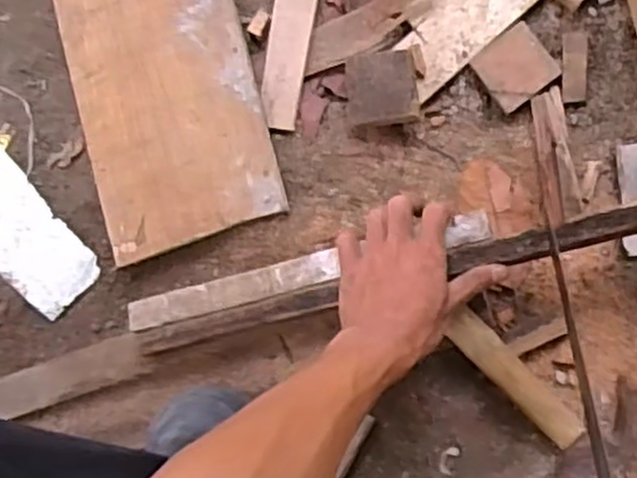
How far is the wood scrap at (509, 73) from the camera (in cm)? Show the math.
Opposite edges: (487, 92), (544, 47)
Actual span ≈ 6.6 cm
Apparent span = sqrt((544 - 487)^2 + (92 - 47)^2) = 73 px
Focal length ≈ 750 px
Depth = focal length * actual span / apparent span = 750 * 6.6 / 73 = 67.8 cm
